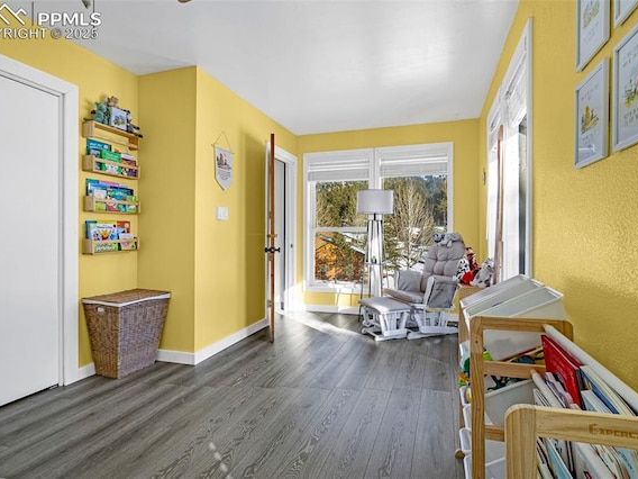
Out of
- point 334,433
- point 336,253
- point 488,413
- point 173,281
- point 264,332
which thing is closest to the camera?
point 488,413

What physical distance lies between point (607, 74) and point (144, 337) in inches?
130

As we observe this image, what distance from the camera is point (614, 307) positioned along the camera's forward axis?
1.10m

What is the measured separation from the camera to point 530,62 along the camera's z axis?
2075 millimetres

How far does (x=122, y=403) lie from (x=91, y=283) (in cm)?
104

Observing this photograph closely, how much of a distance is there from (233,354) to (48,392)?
54.5 inches

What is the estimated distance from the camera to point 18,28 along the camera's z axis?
254 centimetres

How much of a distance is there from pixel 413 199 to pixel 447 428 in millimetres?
3411

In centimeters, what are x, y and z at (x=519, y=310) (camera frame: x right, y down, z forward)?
(75, 27, 144)

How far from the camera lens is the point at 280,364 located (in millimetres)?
3270

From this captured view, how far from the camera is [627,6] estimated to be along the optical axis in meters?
1.03

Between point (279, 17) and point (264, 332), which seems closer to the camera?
point (279, 17)

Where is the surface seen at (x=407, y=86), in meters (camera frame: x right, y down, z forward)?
(0.86, -1.49, 3.75)

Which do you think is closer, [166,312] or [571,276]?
[571,276]

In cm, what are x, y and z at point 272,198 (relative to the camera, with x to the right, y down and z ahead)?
(-49, -43, 402)

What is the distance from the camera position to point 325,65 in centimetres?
331

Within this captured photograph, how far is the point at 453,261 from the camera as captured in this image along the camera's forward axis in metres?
4.26

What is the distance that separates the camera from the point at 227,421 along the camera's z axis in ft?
7.46

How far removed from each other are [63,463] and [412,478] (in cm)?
165

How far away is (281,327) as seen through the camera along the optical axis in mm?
4556

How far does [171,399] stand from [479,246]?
3767 millimetres

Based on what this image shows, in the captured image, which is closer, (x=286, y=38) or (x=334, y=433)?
(x=334, y=433)

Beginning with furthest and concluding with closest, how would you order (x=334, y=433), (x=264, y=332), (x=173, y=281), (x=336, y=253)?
1. (x=336, y=253)
2. (x=264, y=332)
3. (x=173, y=281)
4. (x=334, y=433)
